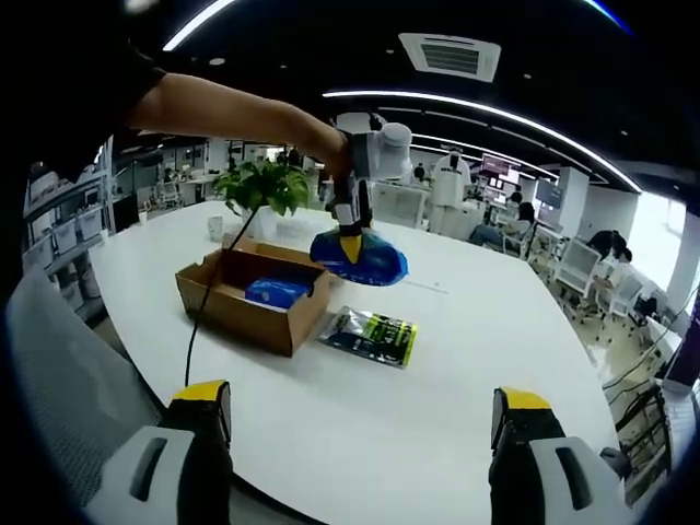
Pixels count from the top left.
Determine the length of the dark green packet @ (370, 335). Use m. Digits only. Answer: 0.160
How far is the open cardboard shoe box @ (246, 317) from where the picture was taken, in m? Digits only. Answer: 0.336
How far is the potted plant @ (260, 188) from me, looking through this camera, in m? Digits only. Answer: 0.685
